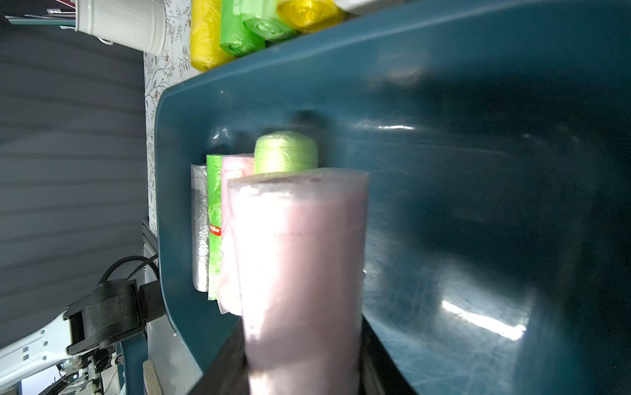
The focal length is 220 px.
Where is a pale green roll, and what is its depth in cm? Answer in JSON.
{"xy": [286, 151], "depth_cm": 15.2}
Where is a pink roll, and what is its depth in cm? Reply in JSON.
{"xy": [237, 165], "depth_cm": 18.6}
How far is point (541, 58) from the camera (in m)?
0.068
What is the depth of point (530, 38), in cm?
6.1
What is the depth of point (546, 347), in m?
0.100
